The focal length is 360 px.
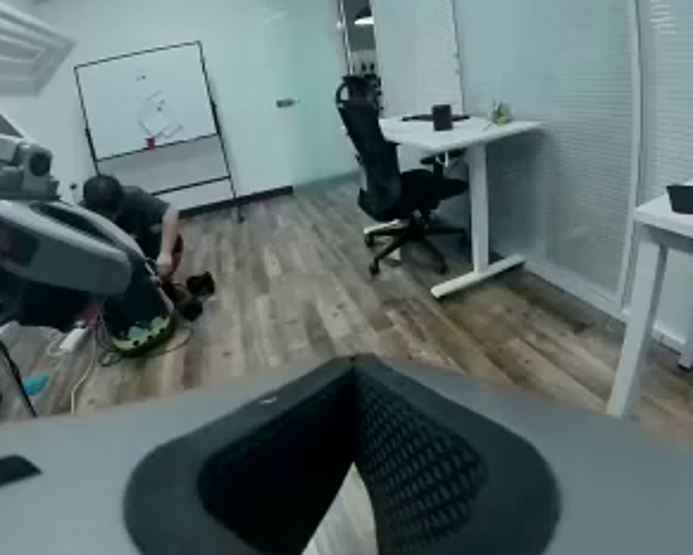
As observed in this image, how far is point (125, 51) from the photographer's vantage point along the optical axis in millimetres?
3053

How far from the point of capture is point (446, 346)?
167.4 centimetres

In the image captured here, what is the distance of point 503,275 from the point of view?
2.047 meters

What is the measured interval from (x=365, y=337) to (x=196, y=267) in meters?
1.768

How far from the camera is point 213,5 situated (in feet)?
10.198

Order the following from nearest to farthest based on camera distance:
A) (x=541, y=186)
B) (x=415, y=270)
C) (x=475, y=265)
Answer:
1. (x=541, y=186)
2. (x=475, y=265)
3. (x=415, y=270)

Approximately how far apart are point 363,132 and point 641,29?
1.492m

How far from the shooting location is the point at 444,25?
1.941m

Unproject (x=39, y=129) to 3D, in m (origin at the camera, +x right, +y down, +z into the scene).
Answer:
(-3.457, -1.405, 3.094)

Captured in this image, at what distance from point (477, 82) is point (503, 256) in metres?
1.133

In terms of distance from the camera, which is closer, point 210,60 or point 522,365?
point 522,365

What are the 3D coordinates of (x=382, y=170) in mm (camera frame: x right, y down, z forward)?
(213, -633, 2073)

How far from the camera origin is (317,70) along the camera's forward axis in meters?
3.748

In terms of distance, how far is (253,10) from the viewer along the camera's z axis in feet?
10.673

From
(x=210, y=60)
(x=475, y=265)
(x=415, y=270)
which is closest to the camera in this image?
(x=475, y=265)

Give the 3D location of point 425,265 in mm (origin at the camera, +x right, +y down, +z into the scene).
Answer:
(508, -68, 2331)

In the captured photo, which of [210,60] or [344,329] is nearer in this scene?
[344,329]

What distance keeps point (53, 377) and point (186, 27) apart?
11.628 feet

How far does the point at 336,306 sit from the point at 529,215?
4.041 ft

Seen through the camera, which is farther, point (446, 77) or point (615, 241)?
point (446, 77)

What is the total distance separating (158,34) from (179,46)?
37.5 cm

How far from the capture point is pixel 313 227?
3283mm

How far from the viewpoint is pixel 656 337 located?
4.261 ft
